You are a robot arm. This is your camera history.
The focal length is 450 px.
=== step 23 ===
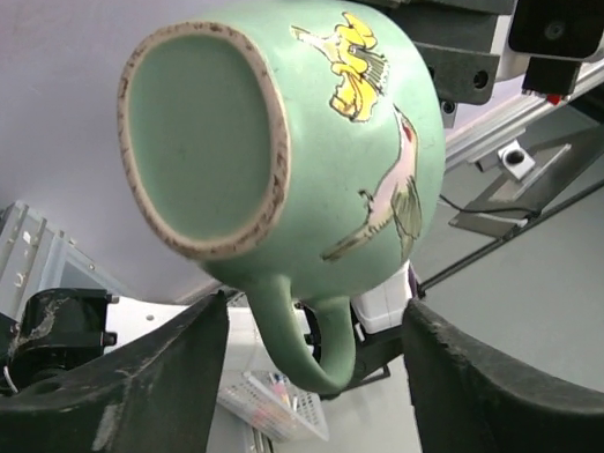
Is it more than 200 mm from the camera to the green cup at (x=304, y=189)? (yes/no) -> no
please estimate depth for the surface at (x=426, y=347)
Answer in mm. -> approx. 108 mm
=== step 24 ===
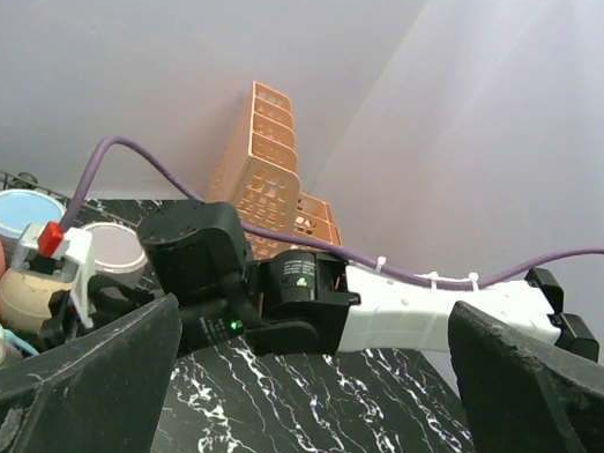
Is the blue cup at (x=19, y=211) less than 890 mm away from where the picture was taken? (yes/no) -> yes
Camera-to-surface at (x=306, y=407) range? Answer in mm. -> approx. 686 mm
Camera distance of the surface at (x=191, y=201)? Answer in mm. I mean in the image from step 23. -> approx. 98 mm
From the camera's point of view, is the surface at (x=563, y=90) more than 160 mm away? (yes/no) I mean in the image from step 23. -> yes
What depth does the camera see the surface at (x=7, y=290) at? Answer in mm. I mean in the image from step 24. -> approx. 513 mm
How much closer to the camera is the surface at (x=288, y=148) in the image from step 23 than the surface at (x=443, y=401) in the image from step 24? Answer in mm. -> 759 mm
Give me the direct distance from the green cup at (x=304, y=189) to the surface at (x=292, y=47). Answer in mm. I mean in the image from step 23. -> approx. 30 mm
